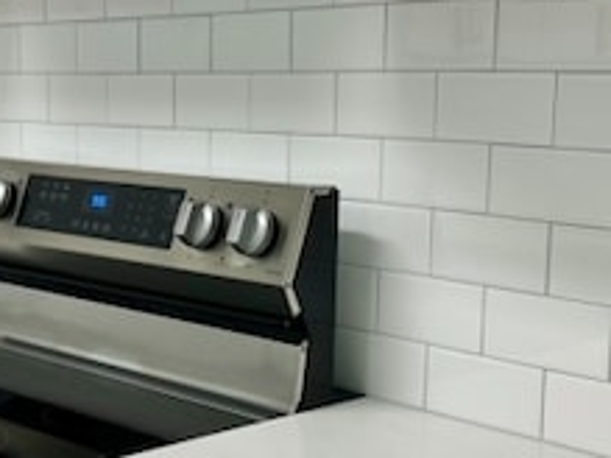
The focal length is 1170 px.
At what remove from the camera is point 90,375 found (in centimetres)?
152

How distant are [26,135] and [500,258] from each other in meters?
0.96

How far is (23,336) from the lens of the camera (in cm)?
167

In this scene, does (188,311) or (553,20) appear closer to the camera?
(553,20)

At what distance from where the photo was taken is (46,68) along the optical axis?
73.9 inches

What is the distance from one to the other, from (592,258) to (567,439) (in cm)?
19

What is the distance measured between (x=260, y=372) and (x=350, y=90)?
0.35m

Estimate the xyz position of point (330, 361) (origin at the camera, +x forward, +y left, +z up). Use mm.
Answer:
(1365, -29, -155)

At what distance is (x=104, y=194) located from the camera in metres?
1.53

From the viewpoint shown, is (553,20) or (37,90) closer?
(553,20)

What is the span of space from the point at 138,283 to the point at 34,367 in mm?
204

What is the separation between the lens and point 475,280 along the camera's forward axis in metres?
1.29

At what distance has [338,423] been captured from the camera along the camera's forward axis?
1.30 m

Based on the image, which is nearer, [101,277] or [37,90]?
[101,277]

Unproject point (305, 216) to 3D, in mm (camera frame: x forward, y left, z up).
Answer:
(1300, 0, 14)

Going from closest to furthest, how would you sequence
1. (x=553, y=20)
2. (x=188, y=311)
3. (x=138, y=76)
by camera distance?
(x=553, y=20)
(x=188, y=311)
(x=138, y=76)

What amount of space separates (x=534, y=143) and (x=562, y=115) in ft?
0.14

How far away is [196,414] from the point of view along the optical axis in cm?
134

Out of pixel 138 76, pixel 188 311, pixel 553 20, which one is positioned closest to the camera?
pixel 553 20

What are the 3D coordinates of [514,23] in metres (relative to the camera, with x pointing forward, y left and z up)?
(1.24, -0.22, 0.22)

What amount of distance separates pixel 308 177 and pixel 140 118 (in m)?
0.35

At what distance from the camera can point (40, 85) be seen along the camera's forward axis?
189cm

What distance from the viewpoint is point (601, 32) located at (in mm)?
1169
